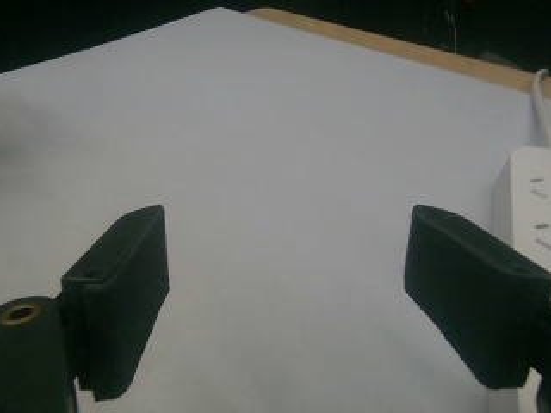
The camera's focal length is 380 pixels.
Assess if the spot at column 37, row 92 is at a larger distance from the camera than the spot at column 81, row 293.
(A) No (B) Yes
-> B
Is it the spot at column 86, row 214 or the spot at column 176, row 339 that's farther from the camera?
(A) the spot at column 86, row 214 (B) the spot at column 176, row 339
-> A
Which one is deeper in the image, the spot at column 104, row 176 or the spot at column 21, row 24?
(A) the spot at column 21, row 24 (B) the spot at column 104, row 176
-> A
